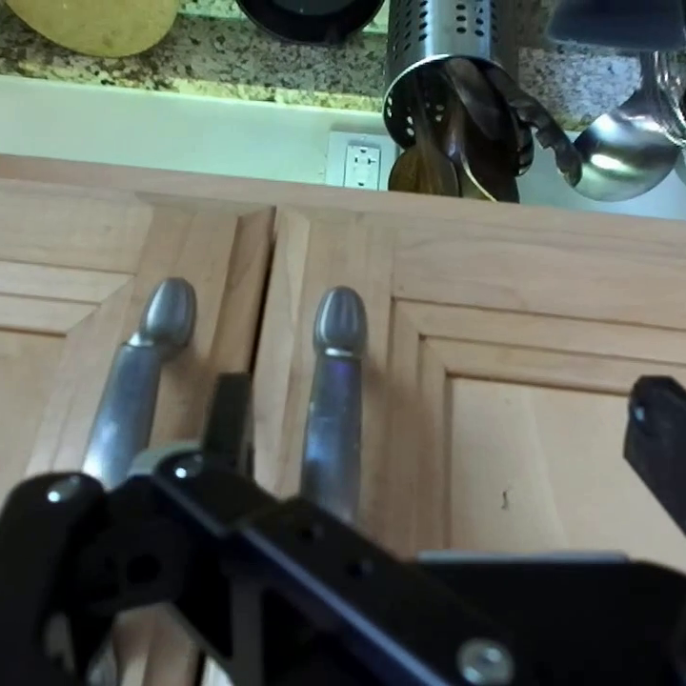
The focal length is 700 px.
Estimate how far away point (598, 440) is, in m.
0.207
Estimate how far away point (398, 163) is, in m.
0.622
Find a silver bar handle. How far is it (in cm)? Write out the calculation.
Location: (334, 419)
Edges: (308, 402), (361, 406)
Size in pixels = √((361 - 308)² + (406 - 402)²) = 53 px
True size ≈ 1.3 cm
Depth = focal length × true size / size in pixels = 700 × 1.3 / 53 = 17.2 cm
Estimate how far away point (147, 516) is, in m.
0.112
